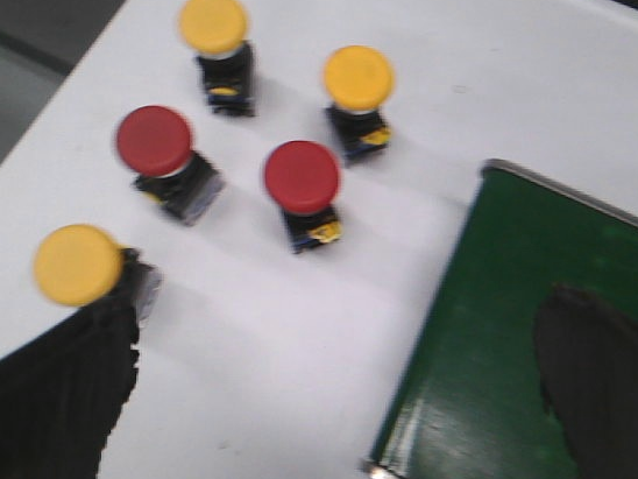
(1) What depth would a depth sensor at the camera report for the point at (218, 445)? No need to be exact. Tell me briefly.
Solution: The scene depth at the point at (218, 445) is 0.31 meters.
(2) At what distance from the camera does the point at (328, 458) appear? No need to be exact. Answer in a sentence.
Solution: The estimated depth of the point at (328, 458) from the camera is 0.30 meters.
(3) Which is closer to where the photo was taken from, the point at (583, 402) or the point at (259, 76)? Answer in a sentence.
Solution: Checking the point at (583, 402) against the point at (259, 76), the one with less depth is the point at (583, 402).
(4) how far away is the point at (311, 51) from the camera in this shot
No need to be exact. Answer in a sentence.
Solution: The camera is separated from the point at (311, 51) by 0.38 meters.
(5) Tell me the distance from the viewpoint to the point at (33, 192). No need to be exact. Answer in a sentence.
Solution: The picture puts the point at (33, 192) at a depth of 0.35 meters.
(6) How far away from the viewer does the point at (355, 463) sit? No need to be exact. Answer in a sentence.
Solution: The distance from the camera to the point at (355, 463) comes out to 0.30 meters.
